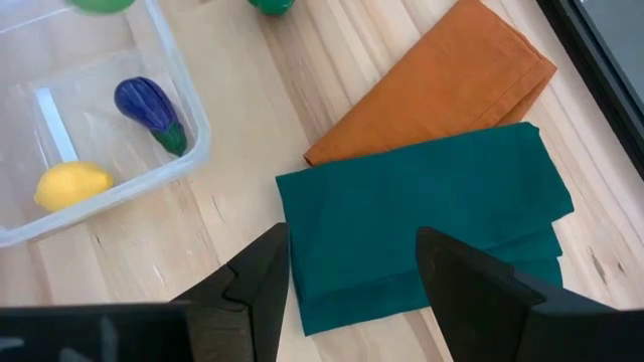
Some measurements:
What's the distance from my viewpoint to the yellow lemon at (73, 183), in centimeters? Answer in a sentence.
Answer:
The camera sees the yellow lemon at (73, 183) at a depth of 23.9 centimeters.
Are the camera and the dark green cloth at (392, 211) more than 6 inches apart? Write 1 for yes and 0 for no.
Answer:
1
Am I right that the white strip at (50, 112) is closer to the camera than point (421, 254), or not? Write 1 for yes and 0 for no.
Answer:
0
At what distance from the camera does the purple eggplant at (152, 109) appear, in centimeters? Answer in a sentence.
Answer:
The purple eggplant at (152, 109) sits 25.9 centimeters from the camera.
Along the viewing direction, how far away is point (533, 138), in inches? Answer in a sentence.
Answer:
Point (533, 138) is at a depth of 11.2 inches.
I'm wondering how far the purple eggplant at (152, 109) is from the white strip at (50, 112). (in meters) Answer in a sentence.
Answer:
The vector from the white strip at (50, 112) to the purple eggplant at (152, 109) has a length of 0.109 meters.
